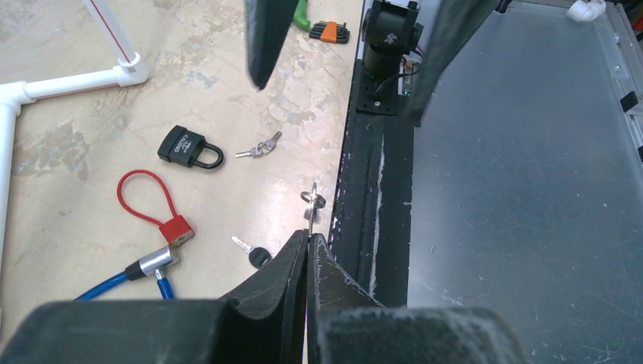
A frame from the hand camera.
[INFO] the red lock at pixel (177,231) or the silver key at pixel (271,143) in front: The red lock
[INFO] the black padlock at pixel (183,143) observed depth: 0.48m
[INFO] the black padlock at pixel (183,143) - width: 0.05m
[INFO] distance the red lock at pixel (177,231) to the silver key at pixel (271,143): 0.19m
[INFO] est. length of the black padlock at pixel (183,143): 0.09m
